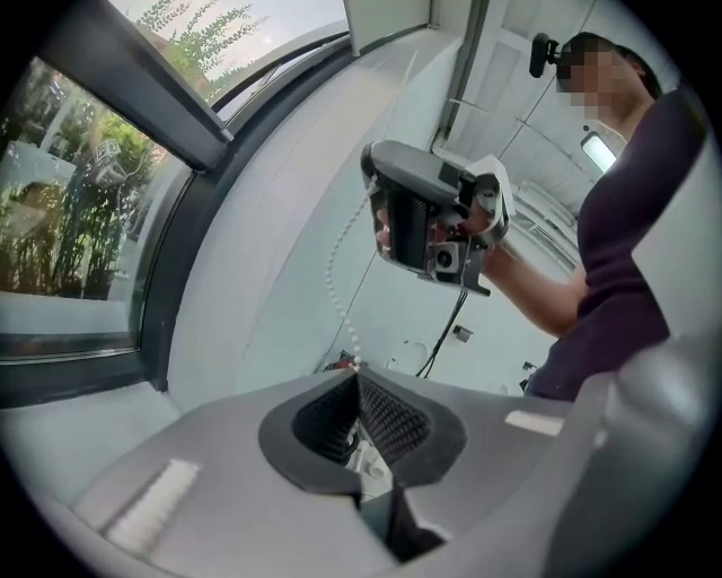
Between pixel [441, 145] and pixel [228, 358], the one lying at greater depth is pixel [441, 145].
The depth of pixel [446, 365] is 159.3 cm.
Of pixel [325, 143] and pixel [447, 263], the one sitting further away is pixel [325, 143].
The distance from the camera to pixel [454, 150] is 137.6 cm.
Seen from the camera, pixel [421, 224] lies at a depth of 15.9 cm.
The segment joining pixel [447, 263] and pixel [228, 358] has a length of 37.5 cm.
